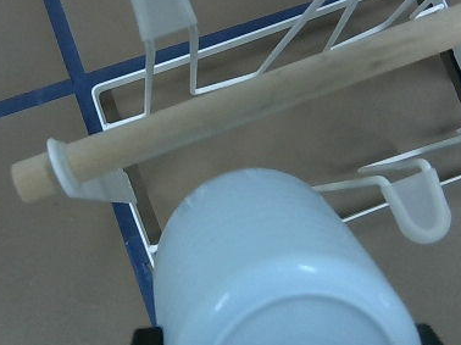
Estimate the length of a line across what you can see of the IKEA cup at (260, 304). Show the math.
Physical span ≈ 6.6 cm
Edge pixels: (155, 304), (404, 304)
Apparent span = 404 − 155 = 249 px
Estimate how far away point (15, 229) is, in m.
0.341
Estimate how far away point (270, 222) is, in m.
0.152
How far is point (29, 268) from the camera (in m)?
0.338
